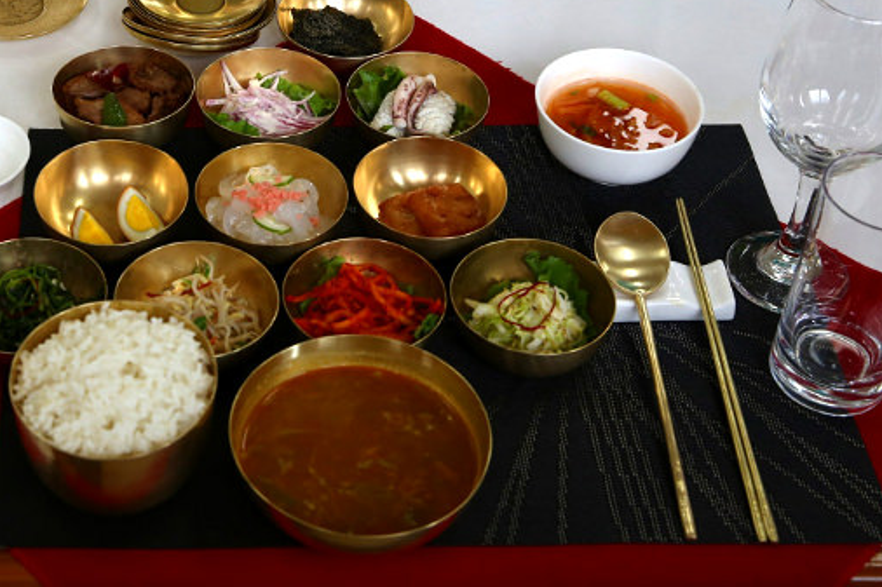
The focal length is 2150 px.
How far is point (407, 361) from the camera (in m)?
1.056
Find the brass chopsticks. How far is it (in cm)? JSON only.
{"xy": [731, 394], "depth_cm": 106.7}
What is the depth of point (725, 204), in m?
1.187
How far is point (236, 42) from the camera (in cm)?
128.5
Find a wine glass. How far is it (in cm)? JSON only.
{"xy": [832, 96], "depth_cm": 111.7}
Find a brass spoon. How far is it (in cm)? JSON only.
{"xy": [642, 276], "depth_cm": 112.6}
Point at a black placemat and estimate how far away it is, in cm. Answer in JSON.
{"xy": [539, 425], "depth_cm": 105.5}
